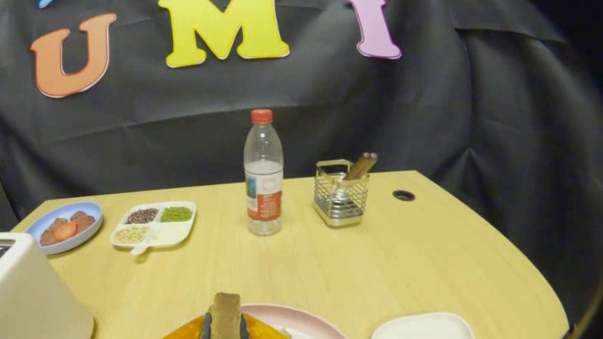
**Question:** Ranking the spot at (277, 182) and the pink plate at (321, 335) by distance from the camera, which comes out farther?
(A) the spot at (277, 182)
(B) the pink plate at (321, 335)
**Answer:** (A)

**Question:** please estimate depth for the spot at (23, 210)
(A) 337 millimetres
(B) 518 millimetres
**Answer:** (B)

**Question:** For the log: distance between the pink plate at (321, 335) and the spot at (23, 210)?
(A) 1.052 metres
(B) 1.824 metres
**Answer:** (A)

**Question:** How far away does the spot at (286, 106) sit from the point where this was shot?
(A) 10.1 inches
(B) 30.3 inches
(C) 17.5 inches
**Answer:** (B)

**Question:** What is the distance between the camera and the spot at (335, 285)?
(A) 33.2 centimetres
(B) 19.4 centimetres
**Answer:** (A)

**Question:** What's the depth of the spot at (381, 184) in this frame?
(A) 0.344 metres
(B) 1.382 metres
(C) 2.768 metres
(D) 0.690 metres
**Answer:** (D)

